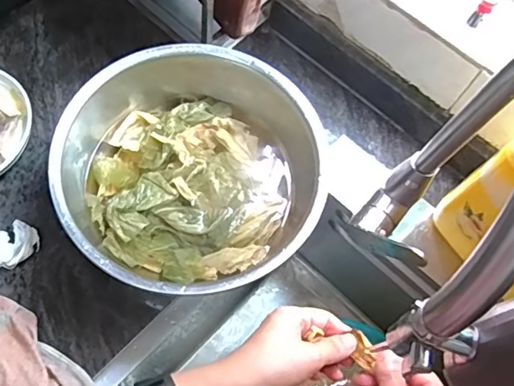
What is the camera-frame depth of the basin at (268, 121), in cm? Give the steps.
Opposite edges: (46, 168), (327, 168)
Physical size across the view ≈ 31.6 cm
Size in pixels = 327 - 46 = 281 px
Focal length ≈ 500 px
Depth = focal length · physical size / size in pixels = 500 · 31.6 / 281 = 56.2 cm
